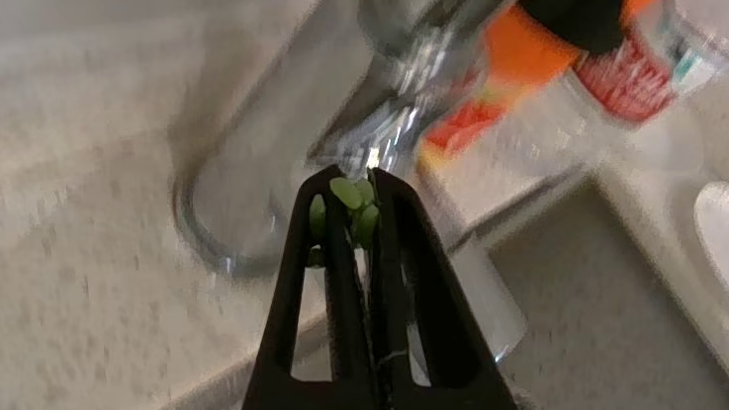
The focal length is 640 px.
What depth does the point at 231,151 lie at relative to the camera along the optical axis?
19.8cm

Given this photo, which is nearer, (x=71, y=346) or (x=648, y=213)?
(x=71, y=346)

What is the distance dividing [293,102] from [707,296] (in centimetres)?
31.8

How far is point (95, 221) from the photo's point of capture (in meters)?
0.198

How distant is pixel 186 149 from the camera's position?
227 mm

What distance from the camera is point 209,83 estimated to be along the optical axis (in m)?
0.246

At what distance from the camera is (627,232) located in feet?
1.335

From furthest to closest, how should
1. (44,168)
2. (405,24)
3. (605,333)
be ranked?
(605,333)
(44,168)
(405,24)

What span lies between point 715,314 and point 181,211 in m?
0.324

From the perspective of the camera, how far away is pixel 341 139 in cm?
17.5

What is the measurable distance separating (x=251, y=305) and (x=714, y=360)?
12.15 inches

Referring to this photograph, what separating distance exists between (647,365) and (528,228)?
113 millimetres

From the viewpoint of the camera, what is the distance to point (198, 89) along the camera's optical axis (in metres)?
0.242

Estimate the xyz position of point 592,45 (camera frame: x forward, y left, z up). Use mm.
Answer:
(222, -75, 53)

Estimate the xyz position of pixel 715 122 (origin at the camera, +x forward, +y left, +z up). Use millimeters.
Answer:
(455, -234, 56)

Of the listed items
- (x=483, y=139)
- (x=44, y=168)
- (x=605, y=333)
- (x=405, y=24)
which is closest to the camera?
(x=405, y=24)

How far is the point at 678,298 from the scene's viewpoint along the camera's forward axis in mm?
400

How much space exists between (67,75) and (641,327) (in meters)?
0.369

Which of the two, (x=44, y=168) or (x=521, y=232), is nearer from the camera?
(x=44, y=168)

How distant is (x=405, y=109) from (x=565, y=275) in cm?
31.6

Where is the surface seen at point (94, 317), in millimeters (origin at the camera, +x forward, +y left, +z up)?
(188, 83, -35)

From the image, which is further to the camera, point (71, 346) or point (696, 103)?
point (696, 103)

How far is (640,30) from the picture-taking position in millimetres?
263
